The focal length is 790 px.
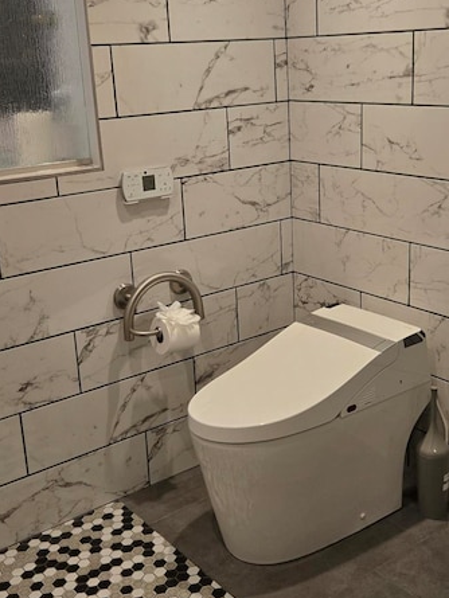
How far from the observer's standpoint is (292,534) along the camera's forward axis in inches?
85.1

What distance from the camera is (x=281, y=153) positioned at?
2692mm

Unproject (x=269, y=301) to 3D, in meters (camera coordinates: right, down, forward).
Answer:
(0.16, 0.01, 2.80)

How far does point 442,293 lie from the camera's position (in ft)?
7.47

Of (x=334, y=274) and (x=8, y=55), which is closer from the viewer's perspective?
(x=8, y=55)

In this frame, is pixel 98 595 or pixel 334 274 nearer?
pixel 98 595

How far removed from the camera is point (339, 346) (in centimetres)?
227

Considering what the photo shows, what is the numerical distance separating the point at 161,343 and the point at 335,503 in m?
0.68

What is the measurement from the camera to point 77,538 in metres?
2.38

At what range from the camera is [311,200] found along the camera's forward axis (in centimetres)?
269

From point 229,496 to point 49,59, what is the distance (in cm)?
131

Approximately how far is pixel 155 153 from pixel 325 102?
589mm

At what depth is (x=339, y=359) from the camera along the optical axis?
2.21m

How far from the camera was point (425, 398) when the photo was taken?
7.65ft

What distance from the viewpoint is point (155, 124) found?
7.76ft

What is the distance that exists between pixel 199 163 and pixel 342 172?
463 millimetres

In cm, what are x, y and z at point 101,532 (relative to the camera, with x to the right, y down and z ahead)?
(-36, 69, 239)

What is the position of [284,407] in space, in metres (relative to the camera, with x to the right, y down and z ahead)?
(0.16, 0.28, 2.03)

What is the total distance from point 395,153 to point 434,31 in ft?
1.21

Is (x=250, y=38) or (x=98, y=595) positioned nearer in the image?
(x=98, y=595)

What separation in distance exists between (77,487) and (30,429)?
0.87 ft
